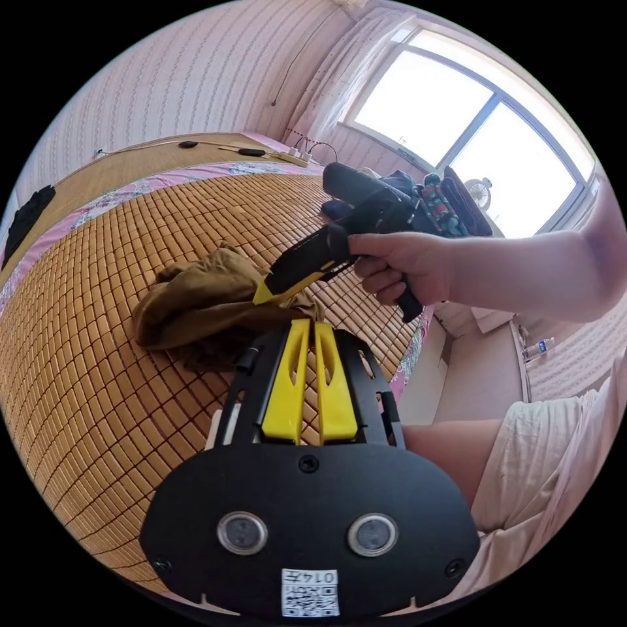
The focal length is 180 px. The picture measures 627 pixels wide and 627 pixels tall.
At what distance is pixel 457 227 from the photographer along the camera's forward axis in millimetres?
436

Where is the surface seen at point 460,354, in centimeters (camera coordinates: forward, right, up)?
(123.7, 121.0, -29.1)

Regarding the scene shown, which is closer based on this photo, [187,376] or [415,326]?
[187,376]

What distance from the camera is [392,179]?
1.741 feet

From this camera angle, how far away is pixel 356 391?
75 mm

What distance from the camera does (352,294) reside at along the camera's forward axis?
41.2 centimetres

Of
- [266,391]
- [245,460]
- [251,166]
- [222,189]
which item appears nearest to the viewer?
[245,460]

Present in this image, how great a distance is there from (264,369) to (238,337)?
16.7cm

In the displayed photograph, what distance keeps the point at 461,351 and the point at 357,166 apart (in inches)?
71.30

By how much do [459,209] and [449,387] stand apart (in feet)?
3.960

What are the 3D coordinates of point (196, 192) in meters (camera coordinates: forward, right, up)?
(0.392, -0.350, 0.372)

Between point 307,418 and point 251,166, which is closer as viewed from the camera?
point 307,418

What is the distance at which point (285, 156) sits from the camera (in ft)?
2.566

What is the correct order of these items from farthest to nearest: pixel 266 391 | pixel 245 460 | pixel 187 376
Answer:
1. pixel 187 376
2. pixel 266 391
3. pixel 245 460

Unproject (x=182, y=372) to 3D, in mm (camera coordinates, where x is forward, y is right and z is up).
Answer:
(204, -180, -71)

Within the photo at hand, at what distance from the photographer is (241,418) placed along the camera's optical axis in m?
0.062

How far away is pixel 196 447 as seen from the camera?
166mm

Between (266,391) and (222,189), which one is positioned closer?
(266,391)

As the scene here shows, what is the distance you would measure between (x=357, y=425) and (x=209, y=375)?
22.7cm

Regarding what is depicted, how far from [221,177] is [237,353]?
2.112 ft

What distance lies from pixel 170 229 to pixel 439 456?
2.231 feet

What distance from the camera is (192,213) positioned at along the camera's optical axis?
1.135 ft

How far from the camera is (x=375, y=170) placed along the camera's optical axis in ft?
3.851
